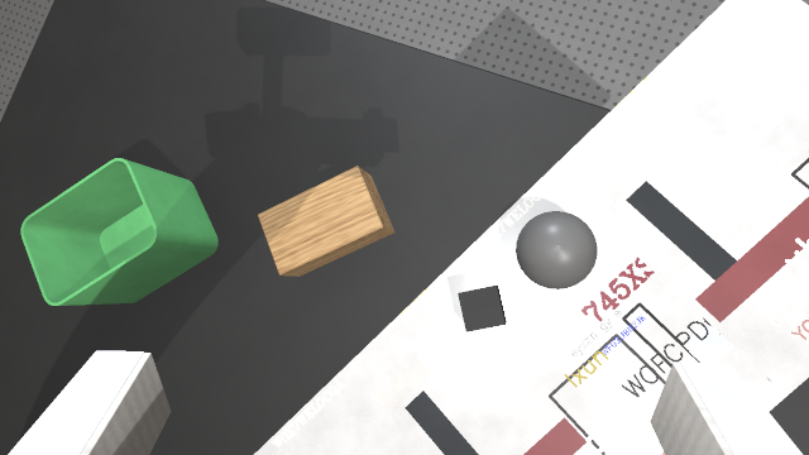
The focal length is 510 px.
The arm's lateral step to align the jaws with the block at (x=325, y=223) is seven centimetres left.
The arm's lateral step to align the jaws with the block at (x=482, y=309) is five centimetres right.
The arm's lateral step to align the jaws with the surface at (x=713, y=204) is twenty-two centimetres right.
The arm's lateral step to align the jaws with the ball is ten centimetres right.
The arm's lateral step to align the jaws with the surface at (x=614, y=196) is sixteen centimetres right.
